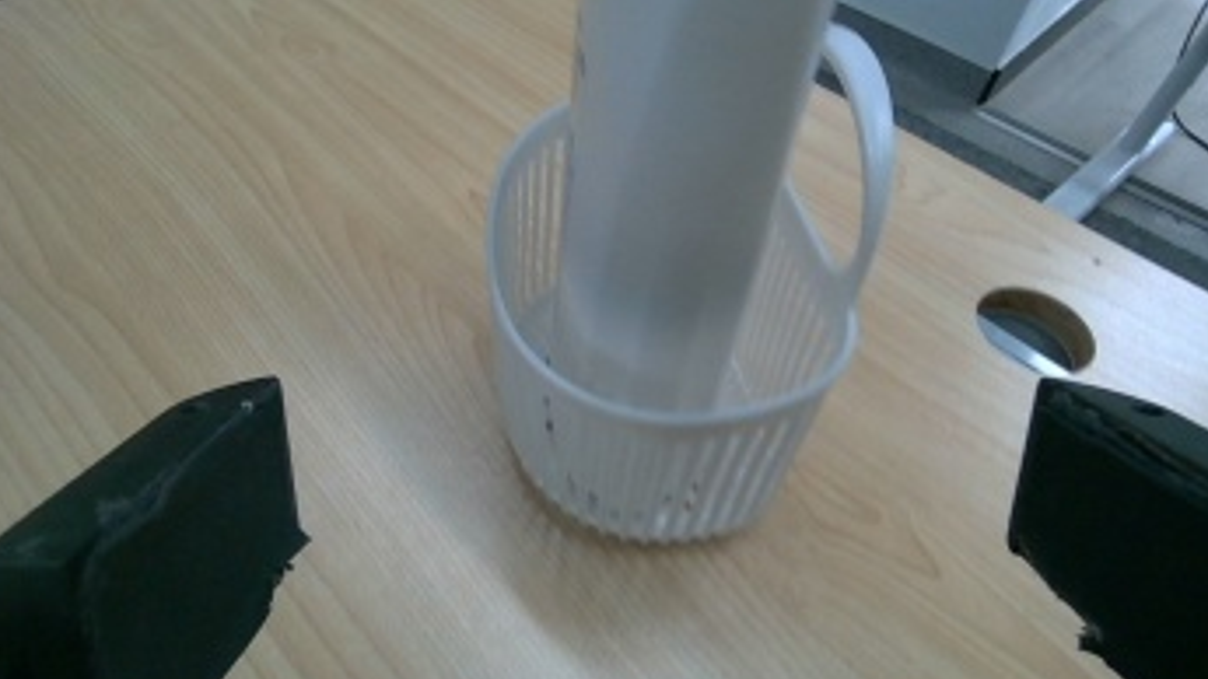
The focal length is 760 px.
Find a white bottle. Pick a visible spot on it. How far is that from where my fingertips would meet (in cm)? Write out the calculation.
Where the fingertips would meet: pixel (643, 404), depth ≈ 11.2 cm
White bottle: pixel (705, 12), depth ≈ 12.8 cm
Ahead = object depth - fingertip depth = 12.8 - 11.2 = 1.6 cm
Right of the fingertips ≈ 1.2 cm
Down from the fingertips ≈ -6.5 cm
Distance = √(ahead² + right² + down²) = √(1.6² + 1.2² + (-6.5)²) = 6.8 cm
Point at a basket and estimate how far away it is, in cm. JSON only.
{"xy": [663, 474], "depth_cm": 22.0}
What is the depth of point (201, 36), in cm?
43.8
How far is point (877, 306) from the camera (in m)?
0.331
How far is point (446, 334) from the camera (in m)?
0.309
